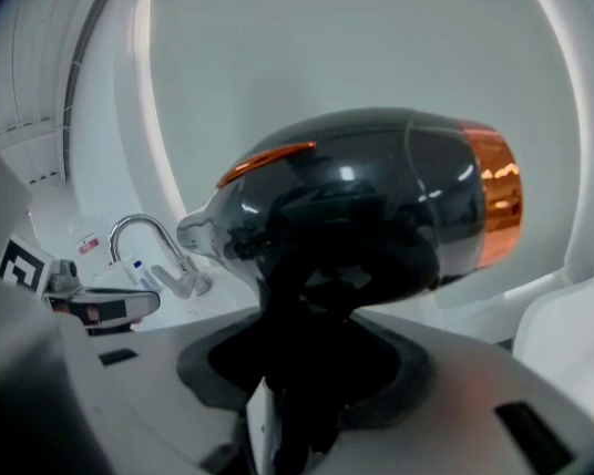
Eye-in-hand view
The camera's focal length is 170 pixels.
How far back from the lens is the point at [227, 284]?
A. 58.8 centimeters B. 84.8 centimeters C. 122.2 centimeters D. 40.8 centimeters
D. 40.8 centimeters

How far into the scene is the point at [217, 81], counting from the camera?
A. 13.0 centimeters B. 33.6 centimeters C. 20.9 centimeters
B. 33.6 centimeters

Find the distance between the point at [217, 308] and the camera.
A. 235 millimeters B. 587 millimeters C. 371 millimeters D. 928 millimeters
C. 371 millimeters

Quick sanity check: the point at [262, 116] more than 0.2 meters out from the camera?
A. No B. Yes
B. Yes

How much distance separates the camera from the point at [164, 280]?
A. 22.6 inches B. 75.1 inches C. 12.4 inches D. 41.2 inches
C. 12.4 inches

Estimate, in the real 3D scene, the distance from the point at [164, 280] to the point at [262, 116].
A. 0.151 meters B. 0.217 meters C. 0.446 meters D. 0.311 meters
C. 0.446 meters

